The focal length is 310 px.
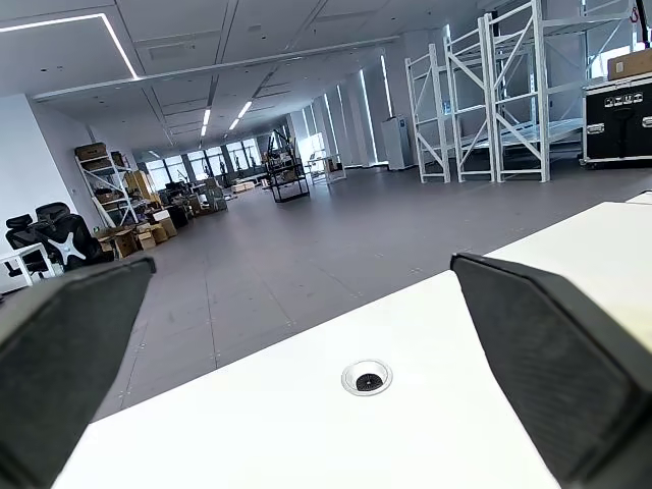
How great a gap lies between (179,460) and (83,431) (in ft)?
1.13

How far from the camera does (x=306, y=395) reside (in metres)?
0.39

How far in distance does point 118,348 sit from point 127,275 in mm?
19

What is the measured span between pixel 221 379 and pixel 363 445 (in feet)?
0.78

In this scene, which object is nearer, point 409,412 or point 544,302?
point 544,302

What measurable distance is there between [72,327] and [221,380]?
0.43 m

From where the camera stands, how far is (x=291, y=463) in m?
0.30

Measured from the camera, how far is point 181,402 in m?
0.42

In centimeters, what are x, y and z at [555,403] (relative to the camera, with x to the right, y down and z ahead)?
(4.2, 2.7, 5.7)

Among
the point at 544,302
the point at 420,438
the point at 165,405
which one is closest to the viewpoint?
the point at 544,302

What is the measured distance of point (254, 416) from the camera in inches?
14.67

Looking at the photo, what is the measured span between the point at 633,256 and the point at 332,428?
0.58m

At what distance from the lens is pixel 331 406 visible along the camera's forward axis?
1.186ft

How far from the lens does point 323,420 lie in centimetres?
34.6

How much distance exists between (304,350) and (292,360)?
0.02m

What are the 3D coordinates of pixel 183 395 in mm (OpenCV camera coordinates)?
(-197, 191, 432)

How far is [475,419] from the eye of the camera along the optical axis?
0.30 metres

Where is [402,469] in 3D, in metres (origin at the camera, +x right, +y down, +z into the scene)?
(0.069, 0.187, 0.274)

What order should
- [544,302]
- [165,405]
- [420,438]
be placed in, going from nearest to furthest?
1. [544,302]
2. [420,438]
3. [165,405]

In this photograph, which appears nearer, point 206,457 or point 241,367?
point 206,457

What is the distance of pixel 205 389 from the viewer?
1.425 ft

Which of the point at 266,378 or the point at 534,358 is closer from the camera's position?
the point at 534,358

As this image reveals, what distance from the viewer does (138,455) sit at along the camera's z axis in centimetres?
35.3
